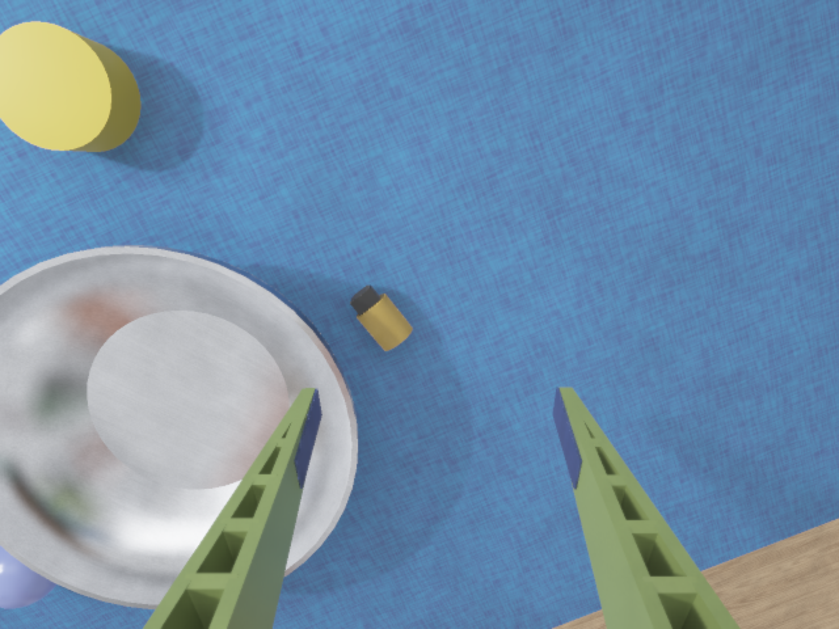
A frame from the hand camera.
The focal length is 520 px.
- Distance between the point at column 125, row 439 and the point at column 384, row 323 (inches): 6.5
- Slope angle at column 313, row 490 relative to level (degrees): 47
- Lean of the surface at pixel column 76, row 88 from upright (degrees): 90
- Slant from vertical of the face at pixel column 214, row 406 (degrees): 90
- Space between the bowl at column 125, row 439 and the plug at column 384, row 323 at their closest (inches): 0.9
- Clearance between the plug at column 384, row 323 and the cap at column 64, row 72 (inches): 5.3
